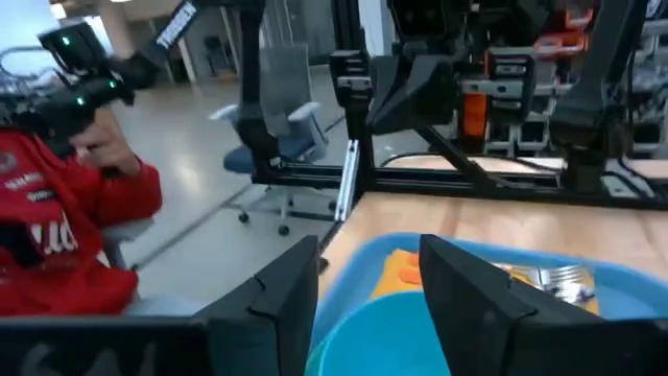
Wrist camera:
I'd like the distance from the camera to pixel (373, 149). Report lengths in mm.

about 644 millimetres

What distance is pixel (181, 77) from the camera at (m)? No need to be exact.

about 5.91 metres

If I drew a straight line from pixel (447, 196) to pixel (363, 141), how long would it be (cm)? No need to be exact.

about 18 centimetres

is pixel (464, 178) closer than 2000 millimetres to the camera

yes

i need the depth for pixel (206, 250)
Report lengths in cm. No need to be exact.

about 207 centimetres

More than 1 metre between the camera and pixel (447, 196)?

no

